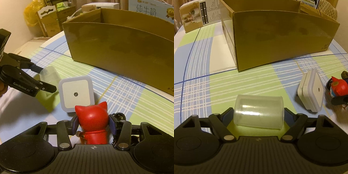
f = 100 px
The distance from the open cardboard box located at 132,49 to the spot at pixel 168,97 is 15cm.
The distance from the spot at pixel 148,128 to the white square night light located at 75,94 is 13cm.
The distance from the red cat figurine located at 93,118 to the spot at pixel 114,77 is 16cm.
